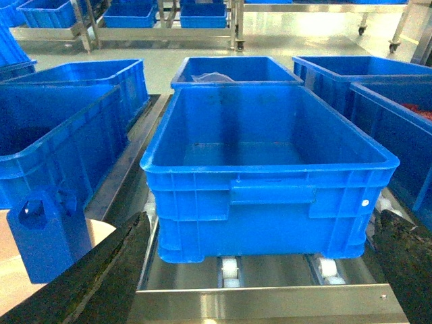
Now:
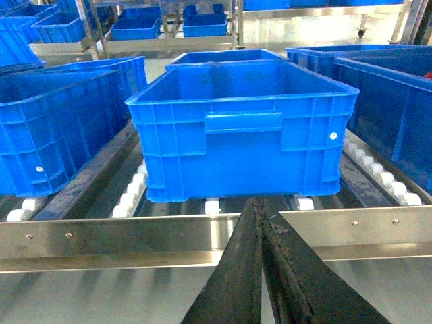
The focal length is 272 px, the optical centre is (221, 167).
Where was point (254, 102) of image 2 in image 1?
[286, 172]
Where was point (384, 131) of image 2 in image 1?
[404, 176]
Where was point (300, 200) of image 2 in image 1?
[321, 261]
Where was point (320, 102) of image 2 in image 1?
[356, 174]
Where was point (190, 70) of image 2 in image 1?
[198, 91]
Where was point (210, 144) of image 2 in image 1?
[233, 210]
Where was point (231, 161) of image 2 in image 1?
[254, 226]
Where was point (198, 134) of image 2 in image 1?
[221, 200]
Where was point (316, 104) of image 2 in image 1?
[352, 176]
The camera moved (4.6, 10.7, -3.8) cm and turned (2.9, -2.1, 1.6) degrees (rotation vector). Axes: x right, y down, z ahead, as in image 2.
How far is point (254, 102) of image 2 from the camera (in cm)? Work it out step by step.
Same point in image 1: (286, 172)
Lens distortion: small
Without the rotation = (286, 172) rotated by (-2.9, 2.1, -1.6) degrees = (297, 184)
Parallax in y = 184 - 102 = 82 px
Pixels from centre = 184 - 167 = 17 px
Depth = (focal length × move down - pixels from centre × move ahead) / parallax = (272 × 10.7 - 17 × (-3.8)) / 82 = (2910.4 - (-64.6)) / 82 = 2975 / 82 = 36.3 cm
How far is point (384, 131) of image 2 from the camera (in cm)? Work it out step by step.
Same point in image 1: (404, 176)
Lens distortion: small
Without the rotation = (404, 176) rotated by (-2.9, 2.1, -1.6) degrees = (420, 185)
Parallax in y = 185 - 131 = 54 px
Pixels from centre = 185 - 167 = 18 px
Depth = (focal length × move down - pixels from centre × move ahead) / parallax = (272 × 10.7 - 18 × (-3.8)) / 54 = (2910.4 - (-68.4)) / 54 = 2978.8 / 54 = 55.2 cm
